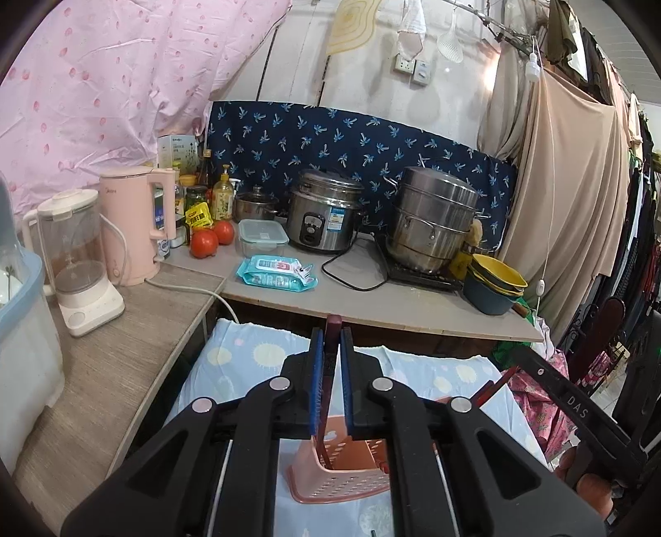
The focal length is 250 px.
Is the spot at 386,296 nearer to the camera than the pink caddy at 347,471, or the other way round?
pink caddy at 347,471
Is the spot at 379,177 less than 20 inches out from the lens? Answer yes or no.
no
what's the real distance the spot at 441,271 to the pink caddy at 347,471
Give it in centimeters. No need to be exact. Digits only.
78
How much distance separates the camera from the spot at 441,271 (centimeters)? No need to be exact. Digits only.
82
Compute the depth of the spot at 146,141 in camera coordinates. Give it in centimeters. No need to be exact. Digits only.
59
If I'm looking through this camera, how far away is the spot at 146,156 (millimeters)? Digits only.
611
